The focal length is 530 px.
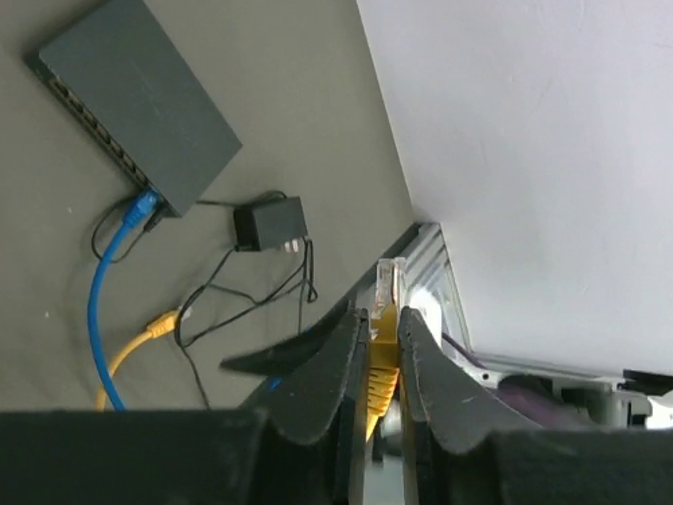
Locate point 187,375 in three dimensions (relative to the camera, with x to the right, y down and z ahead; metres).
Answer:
(-0.139, 0.115, 0.506)

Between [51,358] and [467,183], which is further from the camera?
[467,183]

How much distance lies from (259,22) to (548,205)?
46.5cm

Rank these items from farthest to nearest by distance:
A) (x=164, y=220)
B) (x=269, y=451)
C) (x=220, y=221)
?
(x=220, y=221), (x=164, y=220), (x=269, y=451)

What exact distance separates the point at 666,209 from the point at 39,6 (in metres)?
0.70

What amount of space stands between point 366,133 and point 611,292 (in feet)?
1.44

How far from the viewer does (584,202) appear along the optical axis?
709 millimetres

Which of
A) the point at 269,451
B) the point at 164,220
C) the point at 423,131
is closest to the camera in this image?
the point at 269,451

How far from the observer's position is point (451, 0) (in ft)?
2.18

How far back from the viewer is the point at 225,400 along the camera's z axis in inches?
21.29

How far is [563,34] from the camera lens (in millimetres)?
609

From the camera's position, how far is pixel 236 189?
544 millimetres

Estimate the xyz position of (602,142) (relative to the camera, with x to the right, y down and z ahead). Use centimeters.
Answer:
(34.3, -14.3, 65.0)

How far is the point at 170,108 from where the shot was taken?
452 millimetres

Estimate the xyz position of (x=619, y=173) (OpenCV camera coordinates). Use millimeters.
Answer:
(372, -104, 659)

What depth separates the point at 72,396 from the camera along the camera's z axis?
0.42m

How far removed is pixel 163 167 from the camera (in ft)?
1.47

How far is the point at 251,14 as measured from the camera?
0.55 m

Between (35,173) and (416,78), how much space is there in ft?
1.72

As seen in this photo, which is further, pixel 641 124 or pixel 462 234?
pixel 462 234

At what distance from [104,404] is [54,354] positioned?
0.203ft

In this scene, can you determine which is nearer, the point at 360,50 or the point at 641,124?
the point at 641,124

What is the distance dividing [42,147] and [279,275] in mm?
267
